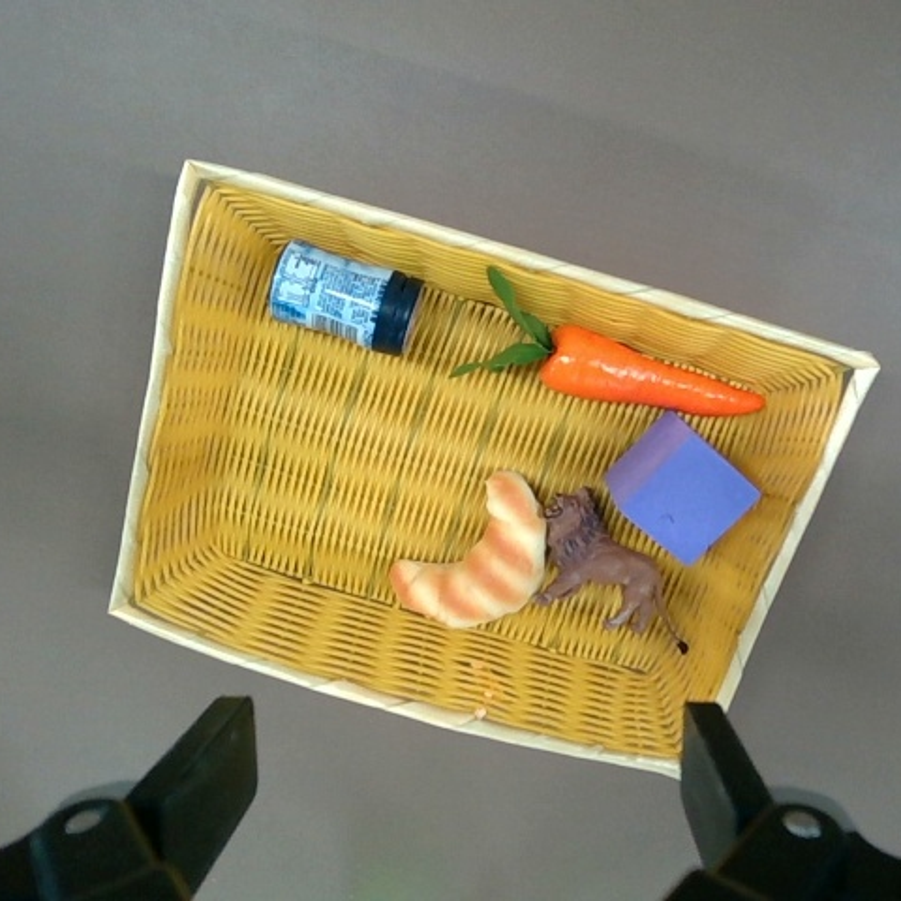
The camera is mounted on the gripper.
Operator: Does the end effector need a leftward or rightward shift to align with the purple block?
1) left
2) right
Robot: 2)
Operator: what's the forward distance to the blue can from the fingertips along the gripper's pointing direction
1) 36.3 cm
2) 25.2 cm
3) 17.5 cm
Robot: 2)
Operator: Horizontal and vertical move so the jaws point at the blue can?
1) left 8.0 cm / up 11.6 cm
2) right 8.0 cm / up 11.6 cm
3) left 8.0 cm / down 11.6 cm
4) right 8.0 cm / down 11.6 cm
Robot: 1)
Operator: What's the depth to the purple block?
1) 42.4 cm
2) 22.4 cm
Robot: 1)
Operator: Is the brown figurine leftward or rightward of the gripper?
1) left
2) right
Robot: 2)
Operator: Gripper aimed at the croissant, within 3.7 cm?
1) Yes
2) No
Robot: 2)
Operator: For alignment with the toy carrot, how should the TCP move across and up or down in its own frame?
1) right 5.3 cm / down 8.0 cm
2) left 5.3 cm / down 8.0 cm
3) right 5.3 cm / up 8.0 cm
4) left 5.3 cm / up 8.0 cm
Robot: 3)
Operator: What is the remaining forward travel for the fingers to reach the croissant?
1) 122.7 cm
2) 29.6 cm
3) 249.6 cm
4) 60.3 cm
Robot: 2)
